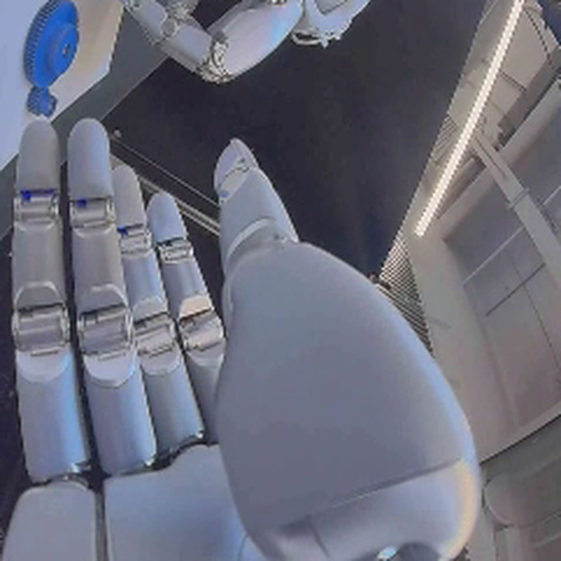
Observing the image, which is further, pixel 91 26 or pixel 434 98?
pixel 434 98

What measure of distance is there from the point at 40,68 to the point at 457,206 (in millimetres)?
3145

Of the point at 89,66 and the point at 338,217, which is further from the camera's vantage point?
the point at 338,217

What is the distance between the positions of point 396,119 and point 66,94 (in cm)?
100.1

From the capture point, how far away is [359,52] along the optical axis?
2.818ft

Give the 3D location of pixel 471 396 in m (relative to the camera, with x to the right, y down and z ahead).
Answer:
(1.182, 0.592, 1.710)

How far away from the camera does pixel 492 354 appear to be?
85.68 inches

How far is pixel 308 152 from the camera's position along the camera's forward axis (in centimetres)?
99.6

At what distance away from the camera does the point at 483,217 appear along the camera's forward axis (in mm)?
2547

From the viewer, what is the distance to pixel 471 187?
255.0 centimetres

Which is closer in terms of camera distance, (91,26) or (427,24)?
(91,26)

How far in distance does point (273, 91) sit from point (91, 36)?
0.714 metres

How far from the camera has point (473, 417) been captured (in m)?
1.637

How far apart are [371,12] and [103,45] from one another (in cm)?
83.8

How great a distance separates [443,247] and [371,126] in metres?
2.069

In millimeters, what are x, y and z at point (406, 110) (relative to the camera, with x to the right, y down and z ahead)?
(439, -462, 968)

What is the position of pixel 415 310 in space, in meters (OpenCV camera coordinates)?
(0.783, 0.148, 1.732)

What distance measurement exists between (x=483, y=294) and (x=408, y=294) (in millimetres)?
1202

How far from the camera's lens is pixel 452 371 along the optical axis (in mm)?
1711

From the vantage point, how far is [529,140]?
2.214 meters

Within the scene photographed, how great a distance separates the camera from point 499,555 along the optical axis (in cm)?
120.4
